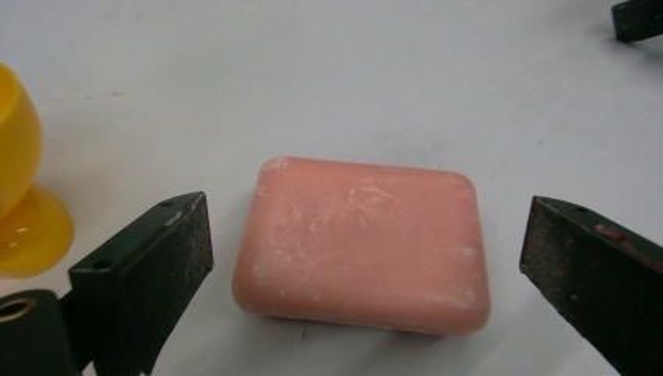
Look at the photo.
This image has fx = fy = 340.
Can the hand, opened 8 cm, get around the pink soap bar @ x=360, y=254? Yes
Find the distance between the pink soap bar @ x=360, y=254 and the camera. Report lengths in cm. 9.9 cm
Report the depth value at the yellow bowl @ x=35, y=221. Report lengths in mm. 121 mm
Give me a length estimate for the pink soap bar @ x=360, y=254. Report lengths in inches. 2.8 in
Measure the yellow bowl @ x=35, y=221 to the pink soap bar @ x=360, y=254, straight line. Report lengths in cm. 11.7 cm
